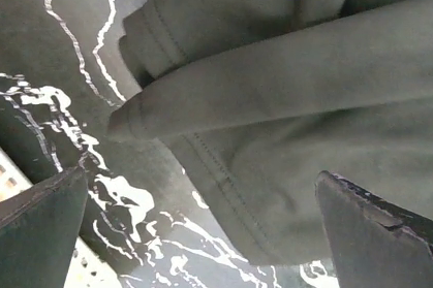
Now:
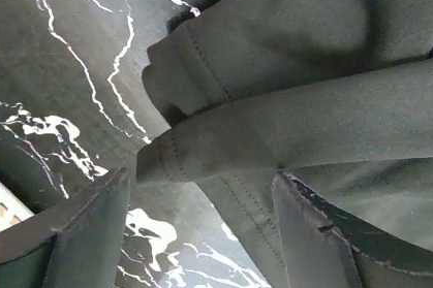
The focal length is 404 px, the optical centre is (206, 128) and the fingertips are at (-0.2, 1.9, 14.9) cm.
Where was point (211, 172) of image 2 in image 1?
[171, 129]
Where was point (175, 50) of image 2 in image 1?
[143, 19]
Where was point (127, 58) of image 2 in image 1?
[110, 33]
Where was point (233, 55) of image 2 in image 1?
[189, 23]
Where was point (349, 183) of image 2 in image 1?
[288, 134]
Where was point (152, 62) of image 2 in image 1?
[127, 32]
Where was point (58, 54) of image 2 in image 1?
[53, 29]
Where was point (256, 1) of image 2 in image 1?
out of view
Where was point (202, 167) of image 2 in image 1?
[163, 125]
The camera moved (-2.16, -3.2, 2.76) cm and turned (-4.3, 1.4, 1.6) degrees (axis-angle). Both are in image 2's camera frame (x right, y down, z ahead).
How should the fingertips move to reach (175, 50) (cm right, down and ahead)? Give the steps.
Same point in image 1: (143, 19)
Lens distortion: small
Corrected for the turn = (143, 19) rotated by (4.3, -1.4, -1.6) degrees = (128, -13)
Disparity in y = -13 - 50 = -63 px
Pixels from centre = -13 - 128 = -141 px
Depth = (focal length * move down - pixels from centre * move ahead) / disparity = (404 * (-3.2) - (-141) * 2.76) / (-63) = (-1292.8 - (-389.16)) / (-63) = -903.64 / (-63) = 14.3 cm
Right of the camera = (x - centre x) * depth / focal length = (175 - 206) * 14.3 / 404 = -1.1 cm
Down from the camera = (y - centre y) * depth / focal length = (50 - 128) * 14.3 / 404 = -2.8 cm
Offset = (right, down, depth) - fingertips = (-1.1, -2.8, 14.3) - (-0.2, 1.9, 14.9) = (-0.9, -4.7, -0.6) cm
Between the fingers? no
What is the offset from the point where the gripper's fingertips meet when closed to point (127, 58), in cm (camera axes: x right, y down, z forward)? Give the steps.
Same point in image 1: (110, 33)
Lens distortion: small
Corrected for the turn = (110, 33) rotated by (4.3, -1.4, -1.6) degrees = (94, 3)
Disparity in y = 3 - 58 = -55 px
Pixels from centre = 3 - 128 = -125 px
Depth = (focal length * move down - pixels from centre * move ahead) / disparity = (404 * (-3.2) - (-125) * 2.76) / (-55) = (-1292.8 - (-345)) / (-55) = -947.8 / (-55) = 17.2 cm
Right of the camera = (x - centre x) * depth / focal length = (127 - 206) * 17.2 / 404 = -3.4 cm
Down from the camera = (y - centre y) * depth / focal length = (58 - 128) * 17.2 / 404 = -3.0 cm
Offset = (right, down, depth) - fingertips = (-3.4, -3.0, 17.2) - (-0.2, 1.9, 14.9) = (-3.2, -4.9, 2.3) cm
Between the fingers? no
